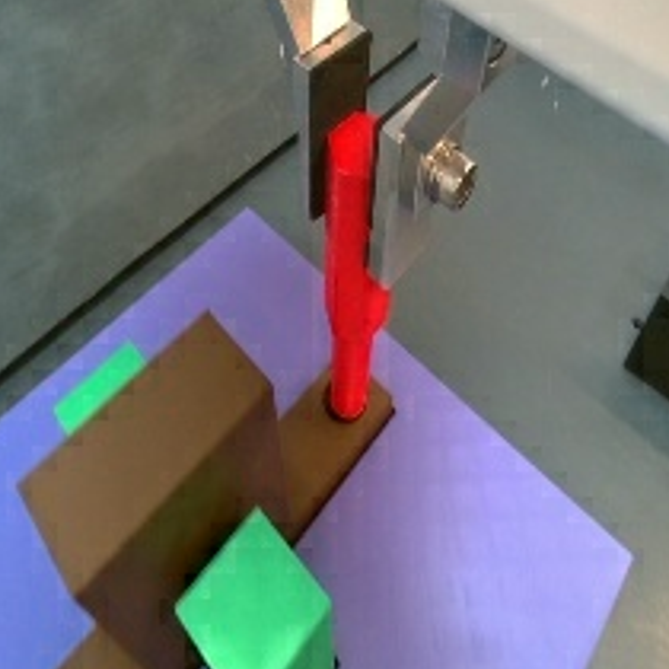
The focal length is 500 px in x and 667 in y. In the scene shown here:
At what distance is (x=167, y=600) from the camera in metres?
0.14

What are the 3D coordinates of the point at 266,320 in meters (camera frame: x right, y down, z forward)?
(-0.034, -0.005, 0.251)

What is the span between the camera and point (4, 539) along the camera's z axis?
0.647 ft

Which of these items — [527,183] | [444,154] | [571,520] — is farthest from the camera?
[527,183]

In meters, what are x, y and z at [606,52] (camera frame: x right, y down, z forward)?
(0.034, -0.026, 0.061)

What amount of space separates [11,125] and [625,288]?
402mm

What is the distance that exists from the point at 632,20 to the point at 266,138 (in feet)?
1.18

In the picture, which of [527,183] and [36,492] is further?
[527,183]

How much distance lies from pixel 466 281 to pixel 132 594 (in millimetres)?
263

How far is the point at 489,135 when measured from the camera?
0.42 metres

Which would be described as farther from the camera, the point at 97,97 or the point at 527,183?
the point at 527,183

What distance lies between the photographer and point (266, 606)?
0.434ft

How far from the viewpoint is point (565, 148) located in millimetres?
406

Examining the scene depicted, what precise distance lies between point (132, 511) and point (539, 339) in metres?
0.26

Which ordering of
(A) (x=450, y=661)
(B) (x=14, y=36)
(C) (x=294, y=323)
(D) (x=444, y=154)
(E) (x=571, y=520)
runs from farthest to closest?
(B) (x=14, y=36) > (C) (x=294, y=323) > (E) (x=571, y=520) > (A) (x=450, y=661) > (D) (x=444, y=154)

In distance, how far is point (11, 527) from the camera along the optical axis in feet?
0.66

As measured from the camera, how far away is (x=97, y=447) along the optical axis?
12.7 centimetres

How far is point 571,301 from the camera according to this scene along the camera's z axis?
0.33 m

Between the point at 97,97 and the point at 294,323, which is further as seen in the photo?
the point at 97,97

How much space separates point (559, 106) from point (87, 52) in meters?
0.38

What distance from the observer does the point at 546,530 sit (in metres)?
0.20

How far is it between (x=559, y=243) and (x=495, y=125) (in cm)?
11.3

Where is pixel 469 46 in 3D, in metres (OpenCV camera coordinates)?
(0.027, -0.044, 0.099)
